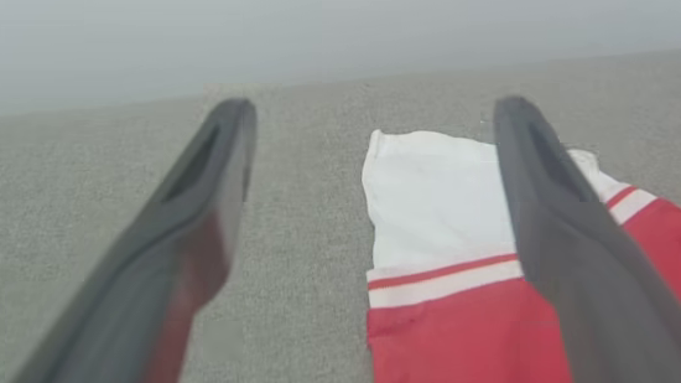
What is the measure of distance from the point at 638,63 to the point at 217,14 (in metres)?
0.405

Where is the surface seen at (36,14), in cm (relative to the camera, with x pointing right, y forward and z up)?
(-29.5, 59.5, 17.2)

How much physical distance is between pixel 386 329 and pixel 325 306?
1.33 inches

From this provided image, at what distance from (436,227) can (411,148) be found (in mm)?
68

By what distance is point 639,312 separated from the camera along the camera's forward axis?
0.066 metres

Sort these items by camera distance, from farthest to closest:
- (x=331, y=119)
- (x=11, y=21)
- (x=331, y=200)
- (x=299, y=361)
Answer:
(x=11, y=21), (x=331, y=119), (x=331, y=200), (x=299, y=361)

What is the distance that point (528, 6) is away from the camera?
647 mm

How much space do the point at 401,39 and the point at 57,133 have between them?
14.17 inches

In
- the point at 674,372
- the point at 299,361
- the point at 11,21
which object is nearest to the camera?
the point at 674,372

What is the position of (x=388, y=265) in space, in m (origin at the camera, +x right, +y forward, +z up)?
(0.025, 0.313, -0.035)

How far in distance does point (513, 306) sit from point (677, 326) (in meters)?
0.226

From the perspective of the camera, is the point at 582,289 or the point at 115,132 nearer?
the point at 582,289

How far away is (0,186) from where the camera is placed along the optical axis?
15.46 inches

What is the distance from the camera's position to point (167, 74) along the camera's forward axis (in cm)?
65.2

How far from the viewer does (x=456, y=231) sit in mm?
324

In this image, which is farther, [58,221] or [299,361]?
[58,221]

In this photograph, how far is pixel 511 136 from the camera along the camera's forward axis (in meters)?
0.092

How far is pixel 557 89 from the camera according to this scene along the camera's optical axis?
0.445m

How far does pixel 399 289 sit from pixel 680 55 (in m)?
0.361

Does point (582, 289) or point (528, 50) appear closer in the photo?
point (582, 289)

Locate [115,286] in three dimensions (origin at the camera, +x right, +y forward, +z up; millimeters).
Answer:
(-26, 76, -10)

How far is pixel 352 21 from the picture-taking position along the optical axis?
2.074 feet

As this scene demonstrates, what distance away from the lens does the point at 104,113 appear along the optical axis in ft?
1.523
